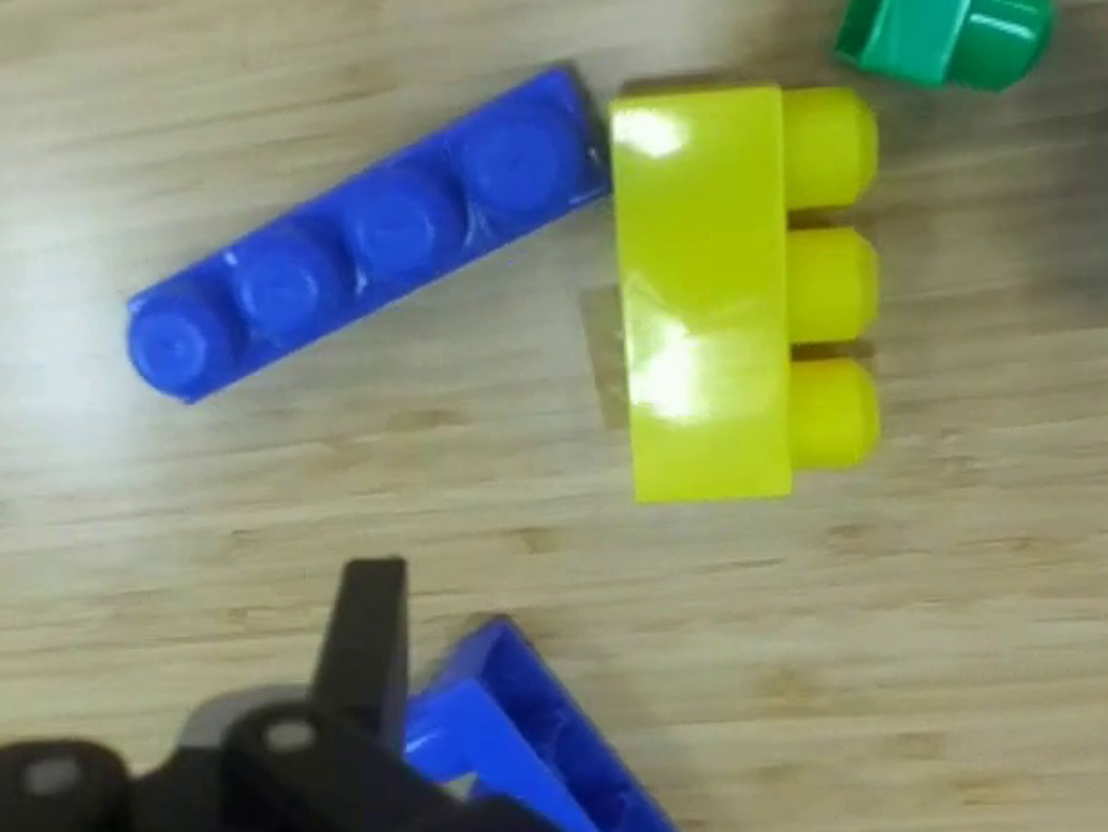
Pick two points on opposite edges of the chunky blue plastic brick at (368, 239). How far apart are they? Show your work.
Actual size ≈ 12.6 cm
Edge pixels: (134, 361), (595, 123)
Size in the image = sqrt((595 - 134)^2 + (361 - 123)^2) = 519 px
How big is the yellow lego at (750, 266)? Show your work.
Actual size ≈ 9.5 cm
Edge pixels: (740, 86), (764, 496)
Size in the image = sqrt((764 - 740)^2 + (496 - 86)^2) = 411 px
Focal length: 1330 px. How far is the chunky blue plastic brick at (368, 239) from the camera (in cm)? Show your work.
Distance from the camera = focal length * actual size / size in the image = 1330 * 12.6 / 519 = 32.3 cm
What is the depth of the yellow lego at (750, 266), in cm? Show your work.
Distance from the camera = focal length * actual size / size in the image = 1330 * 9.5 / 411 = 30.7 cm
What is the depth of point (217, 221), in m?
0.347
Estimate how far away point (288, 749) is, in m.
0.112
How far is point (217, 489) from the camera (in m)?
0.374
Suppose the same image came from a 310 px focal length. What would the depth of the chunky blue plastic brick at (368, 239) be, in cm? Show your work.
Distance from the camera = focal length * actual size / size in the image = 310 * 12.6 / 519 = 7.5 cm
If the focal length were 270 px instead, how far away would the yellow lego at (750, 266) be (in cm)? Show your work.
Distance from the camera = focal length * actual size / size in the image = 270 * 9.5 / 411 = 6.2 cm
